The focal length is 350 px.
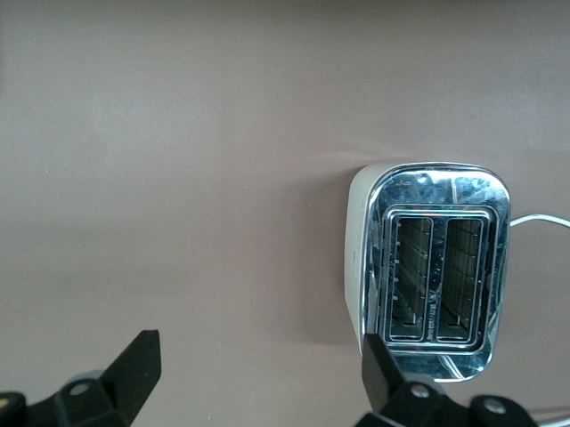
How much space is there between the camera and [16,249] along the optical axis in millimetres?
575

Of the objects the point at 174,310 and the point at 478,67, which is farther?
the point at 174,310

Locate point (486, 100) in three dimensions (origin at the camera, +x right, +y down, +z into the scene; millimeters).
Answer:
(296, -170, 508)

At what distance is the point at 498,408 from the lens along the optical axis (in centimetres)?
9.3

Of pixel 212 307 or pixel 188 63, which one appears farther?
pixel 212 307

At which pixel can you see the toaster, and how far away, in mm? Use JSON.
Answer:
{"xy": [435, 267], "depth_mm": 364}

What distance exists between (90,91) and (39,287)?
1.126 feet

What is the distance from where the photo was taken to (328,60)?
20.07 inches

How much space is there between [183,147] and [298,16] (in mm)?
261

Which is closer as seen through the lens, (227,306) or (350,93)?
(350,93)

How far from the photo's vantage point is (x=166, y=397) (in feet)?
1.994

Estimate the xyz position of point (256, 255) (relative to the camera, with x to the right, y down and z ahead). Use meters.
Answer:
(-0.051, 0.066, 0.561)

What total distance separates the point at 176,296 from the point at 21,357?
1.011ft

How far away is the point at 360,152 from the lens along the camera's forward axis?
20.79 inches

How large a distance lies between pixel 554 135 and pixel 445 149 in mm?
160

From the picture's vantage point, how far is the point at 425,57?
0.503 metres

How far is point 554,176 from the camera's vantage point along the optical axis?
0.519 m

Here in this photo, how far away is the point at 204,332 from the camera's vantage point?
1.922ft
